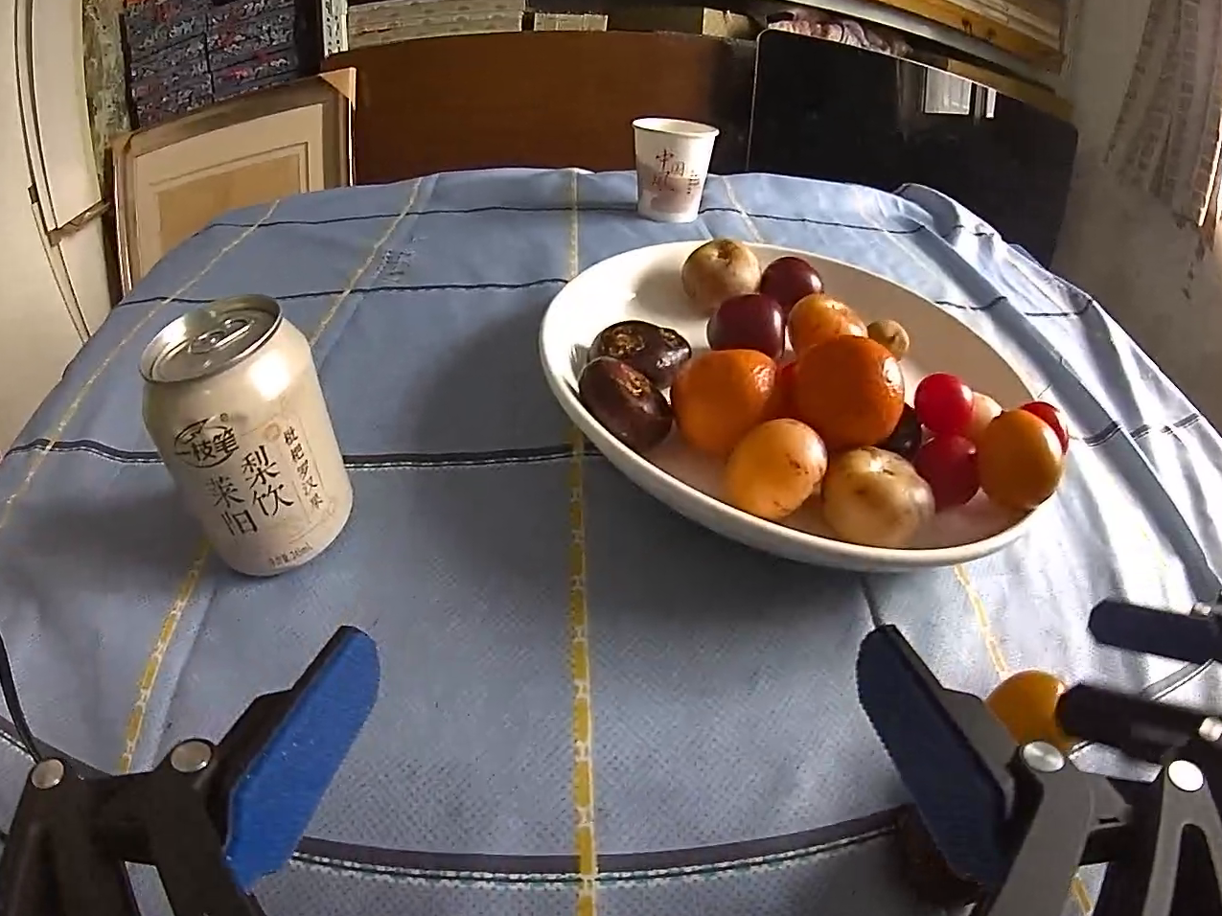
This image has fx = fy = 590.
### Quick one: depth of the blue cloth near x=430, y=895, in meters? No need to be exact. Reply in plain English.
Along the camera's viewing axis, the blue cloth near x=430, y=895 is 0.12 meters out.

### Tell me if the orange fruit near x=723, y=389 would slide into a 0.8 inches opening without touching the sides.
no

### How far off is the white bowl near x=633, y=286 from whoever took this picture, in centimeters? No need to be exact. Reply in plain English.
The white bowl near x=633, y=286 lies at roughly 32 centimeters from the camera.

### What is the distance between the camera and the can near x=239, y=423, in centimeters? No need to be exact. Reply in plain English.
In this image, the depth of the can near x=239, y=423 is roughly 15 centimeters.

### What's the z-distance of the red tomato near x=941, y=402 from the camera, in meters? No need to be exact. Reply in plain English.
In this image, the depth of the red tomato near x=941, y=402 is roughly 0.22 meters.

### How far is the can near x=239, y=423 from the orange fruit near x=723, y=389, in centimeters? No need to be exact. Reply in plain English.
Straight-line distance, the can near x=239, y=423 to the orange fruit near x=723, y=389: 17 centimeters.

